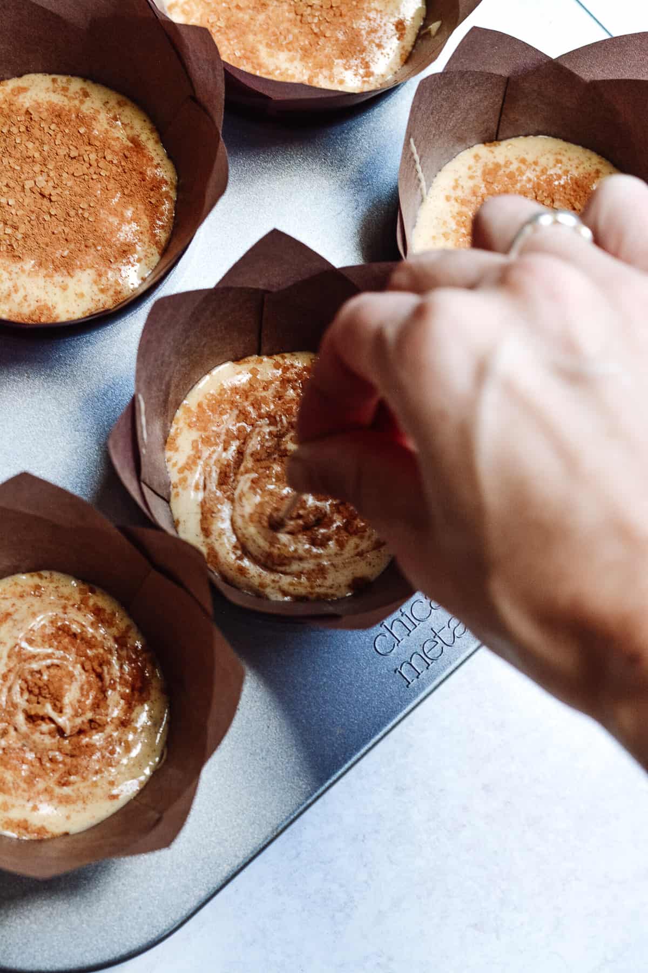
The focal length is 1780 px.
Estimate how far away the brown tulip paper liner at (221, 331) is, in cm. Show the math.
Edges: (278, 230), (278, 618)
Physical size: about 9.4 cm
Size in the image = 618 - 230 = 388 px
Distance from the camera = focal length * physical size / size in the image = 1780 * 9.4 / 388 = 43.1 cm
